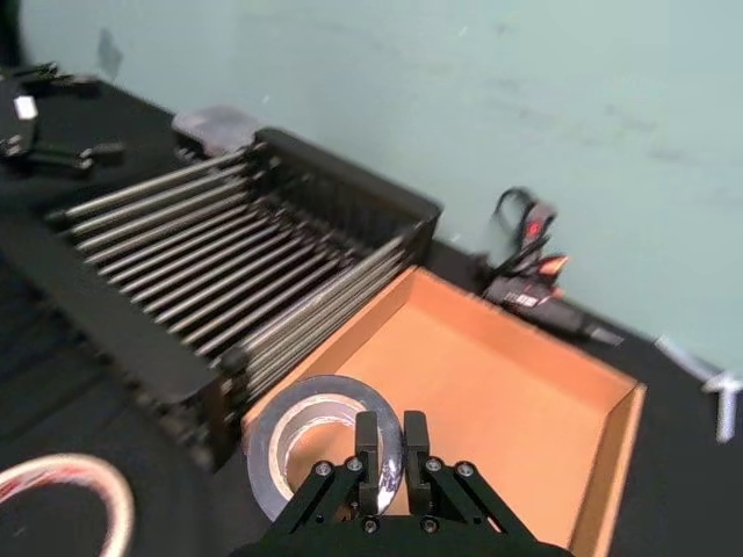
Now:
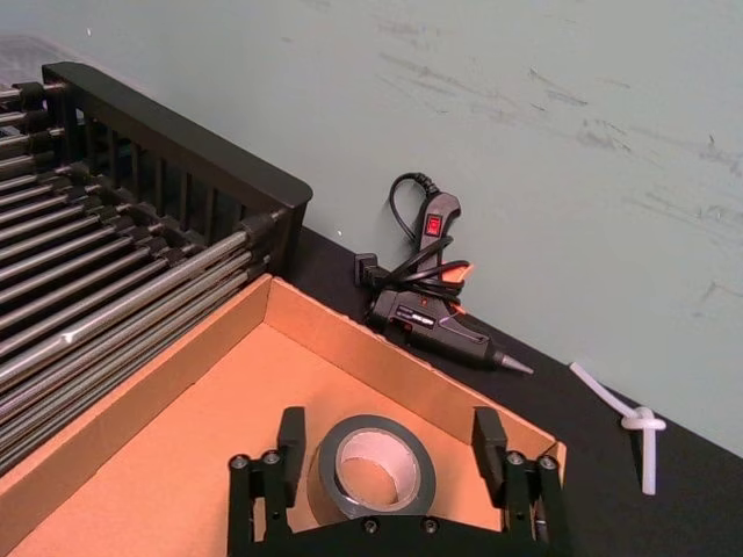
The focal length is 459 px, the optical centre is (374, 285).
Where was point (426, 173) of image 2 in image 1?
[528, 186]
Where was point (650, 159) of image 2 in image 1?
[713, 167]
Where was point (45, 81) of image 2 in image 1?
[255, 142]
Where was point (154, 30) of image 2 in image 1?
[316, 94]
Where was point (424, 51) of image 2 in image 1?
[523, 97]
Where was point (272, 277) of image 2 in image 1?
[417, 267]
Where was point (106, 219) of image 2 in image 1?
[294, 233]
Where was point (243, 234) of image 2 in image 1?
[398, 240]
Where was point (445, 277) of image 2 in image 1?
[543, 268]
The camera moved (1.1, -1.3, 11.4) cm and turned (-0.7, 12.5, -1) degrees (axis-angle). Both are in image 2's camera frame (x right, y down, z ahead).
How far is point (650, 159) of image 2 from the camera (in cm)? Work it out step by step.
Match in image 1: (713, 167)
Lens distortion: small
With the camera's turn undone = (713, 167) rotated by (0.7, -12.5, 1) degrees = (580, 180)
Disparity in x = 580 - 650 = -70 px
Pixels from centre = 580 - 374 = 206 px
Depth = (focal length * move right - pixels from centre * move ahead) / disparity = (459 * 1.1 - 206 * 11.4) / (-70) = (504.9 - 2348.4) / (-70) = -1843.5 / (-70) = 26.3 cm
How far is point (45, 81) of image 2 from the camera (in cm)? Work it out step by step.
Match in image 1: (255, 142)
Lens distortion: small
With the camera's turn undone = (255, 142) rotated by (0.7, -12.5, 1) degrees = (142, 120)
Disparity in x = 142 - 45 = 97 px
Pixels from centre = 142 - 374 = -232 px
Depth = (focal length * move right - pixels from centre * move ahead) / disparity = (459 * 1.1 - (-232) * 11.4) / 97 = (504.9 - (-2644.8)) / 97 = 3149.7 / 97 = 32.5 cm
